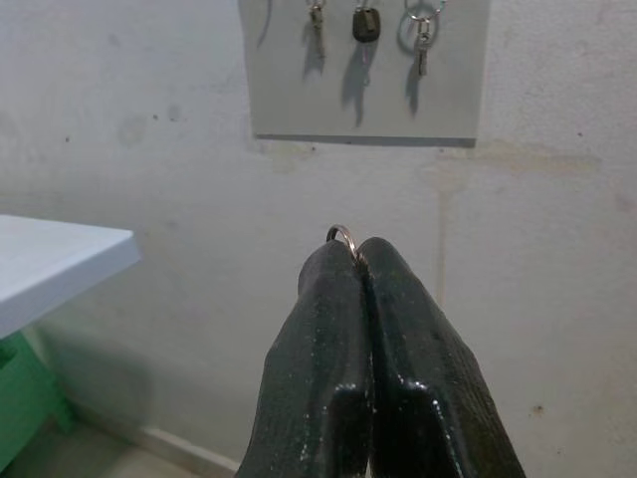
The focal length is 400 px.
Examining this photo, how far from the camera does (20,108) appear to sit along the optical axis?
2.642 feet

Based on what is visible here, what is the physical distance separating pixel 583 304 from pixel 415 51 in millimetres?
354

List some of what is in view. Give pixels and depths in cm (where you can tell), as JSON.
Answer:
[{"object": "key ring", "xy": [344, 233]}, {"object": "board", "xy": [365, 99], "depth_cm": 48.5}]

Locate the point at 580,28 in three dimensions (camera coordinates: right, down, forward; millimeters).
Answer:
(252, -194, 380)

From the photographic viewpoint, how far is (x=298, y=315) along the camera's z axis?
6.9 centimetres

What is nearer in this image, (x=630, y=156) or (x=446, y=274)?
(x=630, y=156)

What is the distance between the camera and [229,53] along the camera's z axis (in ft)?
1.792

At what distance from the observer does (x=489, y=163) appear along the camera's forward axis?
18.06 inches

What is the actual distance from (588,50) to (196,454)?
3.479ft

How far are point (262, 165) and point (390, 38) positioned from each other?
250 mm

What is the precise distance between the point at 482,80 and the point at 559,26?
80mm

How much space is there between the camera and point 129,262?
1.974 ft

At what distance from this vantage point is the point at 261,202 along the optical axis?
61.9 cm

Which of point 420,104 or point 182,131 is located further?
point 182,131

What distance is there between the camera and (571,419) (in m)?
0.533

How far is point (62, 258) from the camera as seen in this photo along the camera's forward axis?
55.3 centimetres

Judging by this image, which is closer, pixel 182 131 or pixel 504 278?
pixel 504 278

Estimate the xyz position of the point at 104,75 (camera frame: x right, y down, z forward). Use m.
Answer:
(-0.355, -0.263, 0.667)
